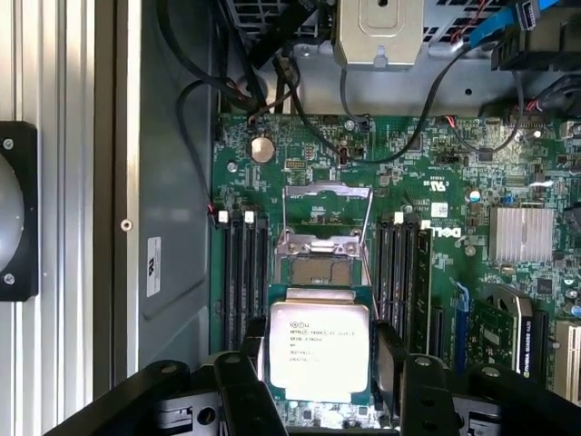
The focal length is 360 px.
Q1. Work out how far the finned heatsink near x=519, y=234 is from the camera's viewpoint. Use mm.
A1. The distance between the lens and the finned heatsink near x=519, y=234 is 275 mm.

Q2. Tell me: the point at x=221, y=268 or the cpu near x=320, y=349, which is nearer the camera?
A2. In the depth comparison of the point at x=221, y=268 and the cpu near x=320, y=349, the closer one is the cpu near x=320, y=349.

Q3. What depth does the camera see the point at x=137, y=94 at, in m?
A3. The point at x=137, y=94 lies at roughly 0.142 m from the camera.

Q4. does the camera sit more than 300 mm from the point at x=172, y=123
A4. No

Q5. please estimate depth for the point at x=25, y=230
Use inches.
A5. The point at x=25, y=230 lies at roughly 12.4 in from the camera.

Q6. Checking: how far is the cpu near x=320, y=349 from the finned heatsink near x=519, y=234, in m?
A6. The distance separating the cpu near x=320, y=349 and the finned heatsink near x=519, y=234 is roughly 0.219 m.

